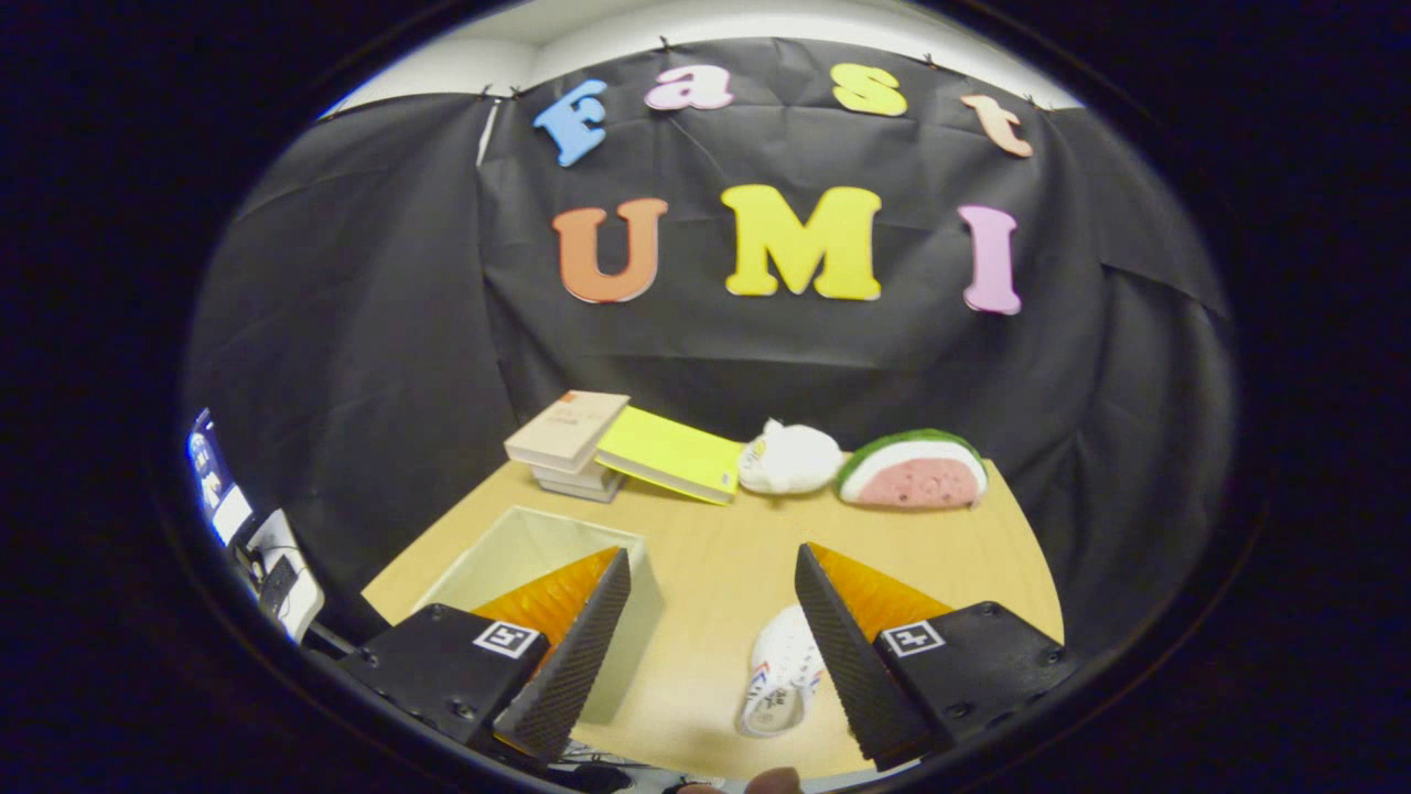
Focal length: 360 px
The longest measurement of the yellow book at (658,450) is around 0.26 metres.
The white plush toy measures 0.18 metres across.
